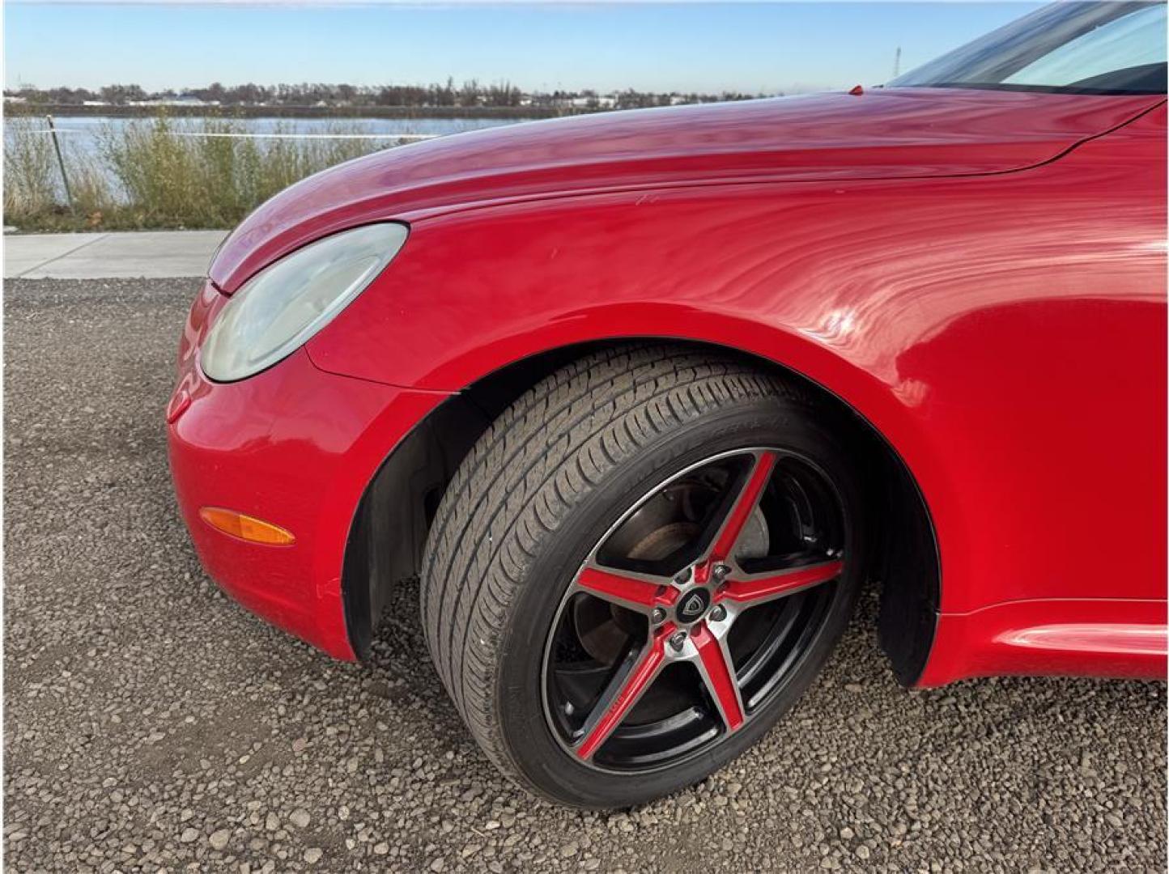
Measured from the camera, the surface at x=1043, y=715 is 1.8 m away.
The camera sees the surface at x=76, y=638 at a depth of 2.0 m.
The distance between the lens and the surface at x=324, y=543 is 1.4 m.
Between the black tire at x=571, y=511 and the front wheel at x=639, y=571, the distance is 0.2 m.
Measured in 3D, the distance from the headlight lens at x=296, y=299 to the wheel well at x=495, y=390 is 0.3 m.
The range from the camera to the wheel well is 1.6 m.
